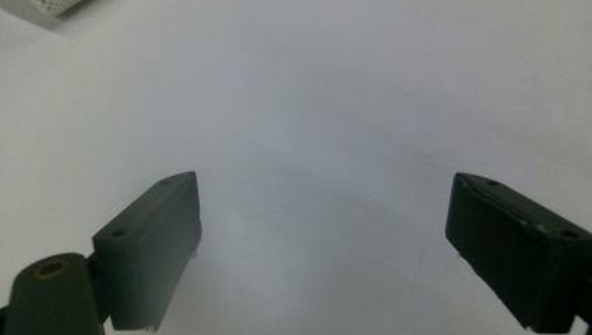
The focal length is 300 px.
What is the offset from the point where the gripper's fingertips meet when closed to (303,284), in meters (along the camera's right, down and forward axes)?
(-0.005, 0.053, 0.042)

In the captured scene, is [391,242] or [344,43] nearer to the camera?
[391,242]

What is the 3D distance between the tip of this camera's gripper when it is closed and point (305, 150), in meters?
0.076

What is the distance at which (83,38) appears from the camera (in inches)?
9.02

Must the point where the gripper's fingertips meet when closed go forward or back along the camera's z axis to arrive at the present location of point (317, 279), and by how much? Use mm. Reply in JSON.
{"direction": "forward", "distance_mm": 42}

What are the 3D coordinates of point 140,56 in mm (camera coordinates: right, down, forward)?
(-113, -81, 220)

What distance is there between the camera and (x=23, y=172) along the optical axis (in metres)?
0.187

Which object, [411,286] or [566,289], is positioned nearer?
[566,289]

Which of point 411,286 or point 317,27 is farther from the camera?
point 317,27

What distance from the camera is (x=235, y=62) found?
0.215 metres

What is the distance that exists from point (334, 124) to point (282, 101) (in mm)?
38

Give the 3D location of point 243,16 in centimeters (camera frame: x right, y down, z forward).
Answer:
(-4.0, -11.6, 23.2)

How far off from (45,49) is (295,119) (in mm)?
199

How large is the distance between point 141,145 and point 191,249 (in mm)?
124

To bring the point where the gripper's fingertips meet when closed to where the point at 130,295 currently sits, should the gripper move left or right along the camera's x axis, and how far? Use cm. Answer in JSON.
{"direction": "left", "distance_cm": 4.4}

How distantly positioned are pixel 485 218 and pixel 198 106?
0.175m

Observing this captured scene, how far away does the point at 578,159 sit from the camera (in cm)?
17.7

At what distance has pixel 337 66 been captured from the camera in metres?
0.211

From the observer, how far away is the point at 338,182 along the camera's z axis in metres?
0.177

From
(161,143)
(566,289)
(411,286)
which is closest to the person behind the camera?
(566,289)

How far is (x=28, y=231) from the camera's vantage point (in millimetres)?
173

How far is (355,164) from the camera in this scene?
7.14 inches

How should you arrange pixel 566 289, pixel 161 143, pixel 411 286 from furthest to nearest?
1. pixel 161 143
2. pixel 411 286
3. pixel 566 289

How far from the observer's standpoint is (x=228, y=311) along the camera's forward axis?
15.1cm

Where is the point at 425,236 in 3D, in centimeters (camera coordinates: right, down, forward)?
(6.9, 3.7, 16.2)

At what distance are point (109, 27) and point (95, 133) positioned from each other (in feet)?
0.309

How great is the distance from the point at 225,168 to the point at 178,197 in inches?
3.96
